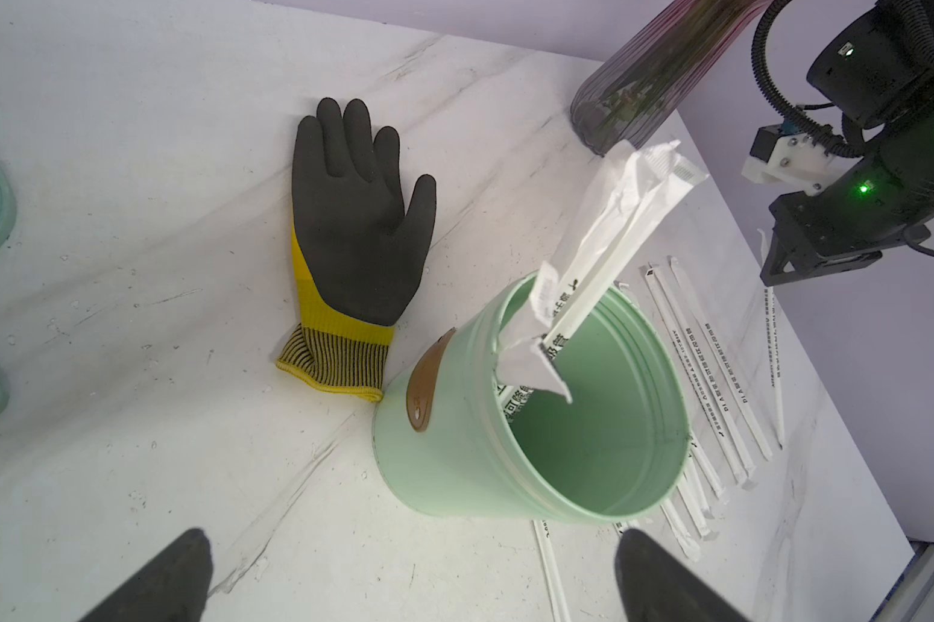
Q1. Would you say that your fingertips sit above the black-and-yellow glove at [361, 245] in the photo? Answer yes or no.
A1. No.

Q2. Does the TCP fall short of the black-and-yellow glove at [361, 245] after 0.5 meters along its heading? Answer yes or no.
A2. no

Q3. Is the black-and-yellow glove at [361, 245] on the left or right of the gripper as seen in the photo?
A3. Left, that's it.

